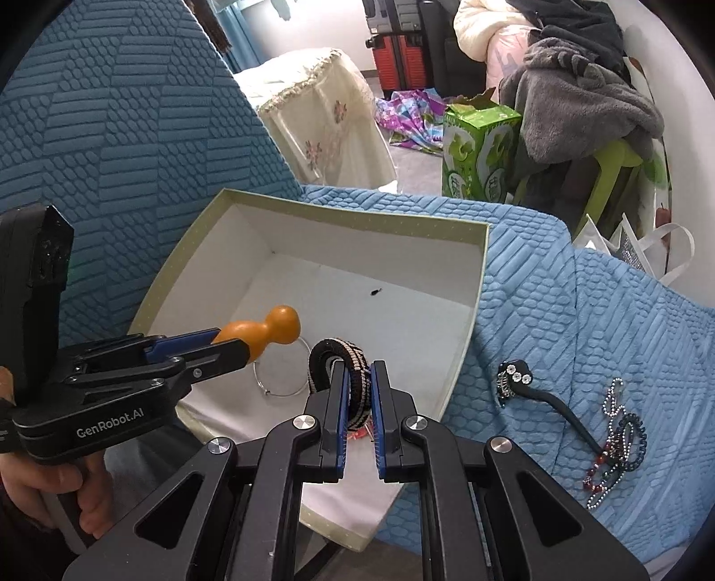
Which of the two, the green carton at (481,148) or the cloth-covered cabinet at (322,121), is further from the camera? Probably the green carton.
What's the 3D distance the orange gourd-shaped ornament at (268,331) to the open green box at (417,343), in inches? The distance is about 4.8 inches.
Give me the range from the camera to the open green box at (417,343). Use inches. I'd say 8.8 inches.
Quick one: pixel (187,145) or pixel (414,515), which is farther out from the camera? The more distant is pixel (187,145).
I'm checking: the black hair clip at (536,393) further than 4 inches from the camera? Yes.
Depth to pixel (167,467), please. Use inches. Roughly 6.8 inches.
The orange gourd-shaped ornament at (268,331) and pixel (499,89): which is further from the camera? Pixel (499,89), I'd say.
